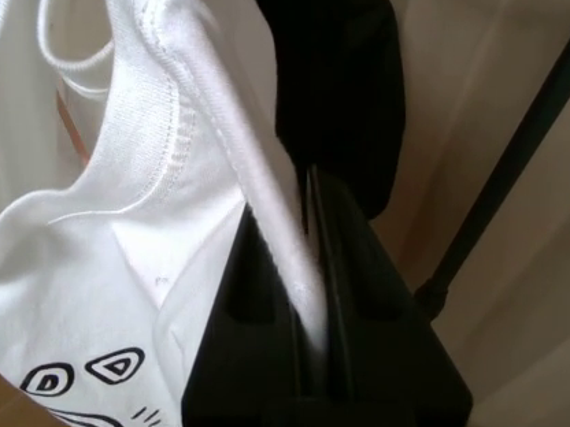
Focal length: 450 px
Could you check which is nearer to the camera, the point at (37,420) or the point at (200,294)? Answer in a sentence.

Between the point at (37,420) and the point at (200,294), the one more in the foreground is the point at (200,294).

Could you check which is nearer to the camera, the point at (567,238) or the point at (154,290)? Answer in a sentence.

Between the point at (567,238) and the point at (154,290), the one more in the foreground is the point at (154,290).

Could you check which is nearer to the camera, the point at (77,225) or the point at (185,204)? Answer in a sentence.

Between the point at (77,225) and the point at (185,204), the one more in the foreground is the point at (185,204).

What depth does the camera see the point at (0,337) at? Report lengths in centimeters. Answer in a sentence.

The depth at the point at (0,337) is 18.2 cm.

What is the distance between the point at (154,290) and the point at (200,294), measured point to point? Report lengths in centimeters. Answer in a sentence.

The vector from the point at (154,290) to the point at (200,294) has a length of 2.7 cm.

Say how far the point at (77,225) is from the point at (185,204). Report lengths in centimeters. Answer in a sentence.

From the point at (77,225) to the point at (185,204) it is 5.1 cm.

Estimate how far the point at (0,337) lies from the point at (567,238) in the physical scene. Report lengths in centimeters. Answer in a sentence.

The distance from the point at (567,238) to the point at (0,337) is 72.5 cm.

